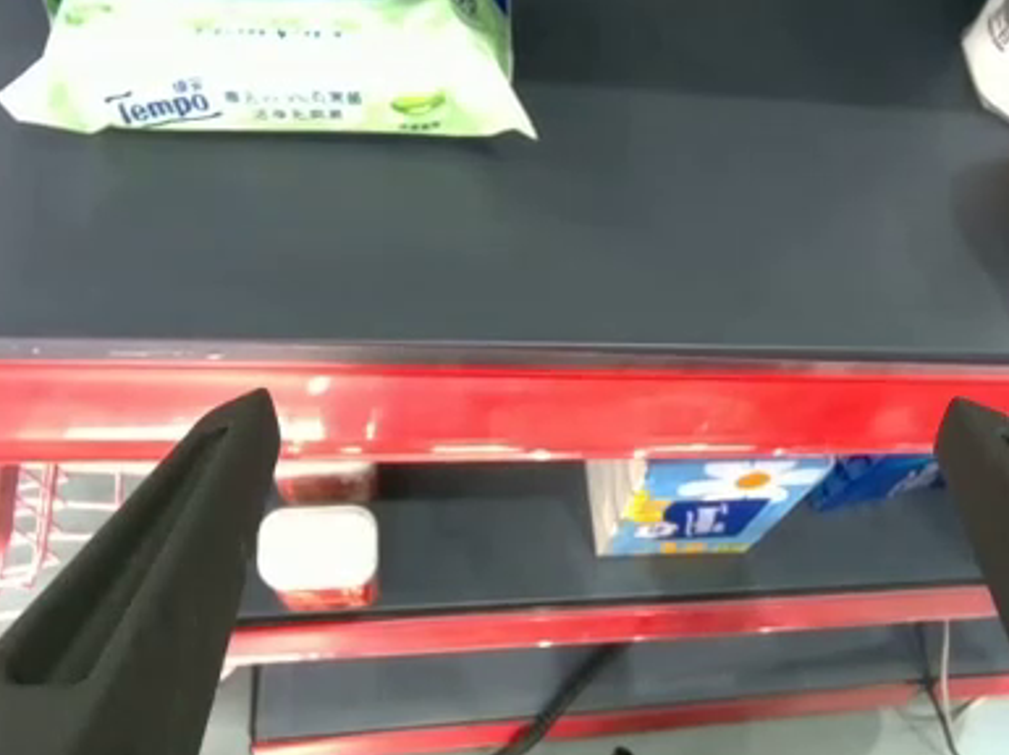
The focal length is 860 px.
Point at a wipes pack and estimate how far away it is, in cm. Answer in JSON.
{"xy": [179, 53], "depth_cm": 31.8}
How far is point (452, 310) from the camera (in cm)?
33.5
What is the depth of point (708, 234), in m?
0.37
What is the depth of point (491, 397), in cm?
33.4
